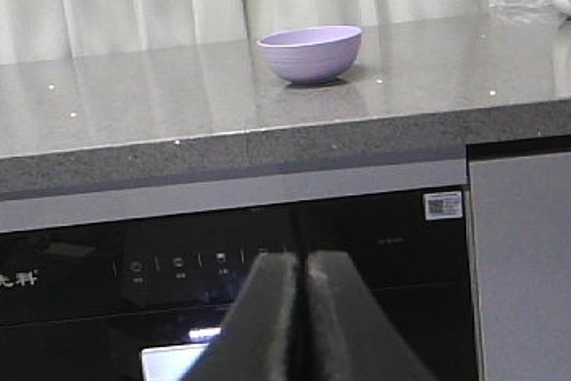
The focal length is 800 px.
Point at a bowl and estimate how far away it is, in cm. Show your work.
Location: (310, 55)
Edges: (262, 54), (357, 54)
Apparent size = 357 - 262 = 95 px
True size ~ 12.0 cm
Depth = focal length * true size / apparent size = 800 * 12.0 / 95 = 101.1 cm
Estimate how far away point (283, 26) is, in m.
1.45
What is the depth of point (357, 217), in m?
0.86
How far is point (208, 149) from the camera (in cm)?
83.2
